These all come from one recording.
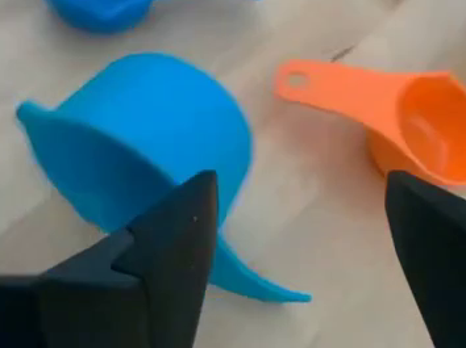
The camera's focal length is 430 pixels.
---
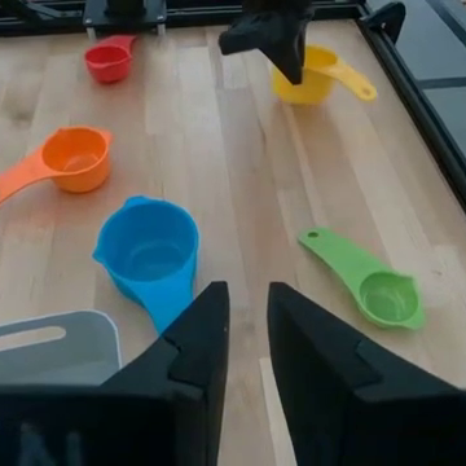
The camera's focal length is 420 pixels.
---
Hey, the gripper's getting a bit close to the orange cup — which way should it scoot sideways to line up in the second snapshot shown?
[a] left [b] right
a
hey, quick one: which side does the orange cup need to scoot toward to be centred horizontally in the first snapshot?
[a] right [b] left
b
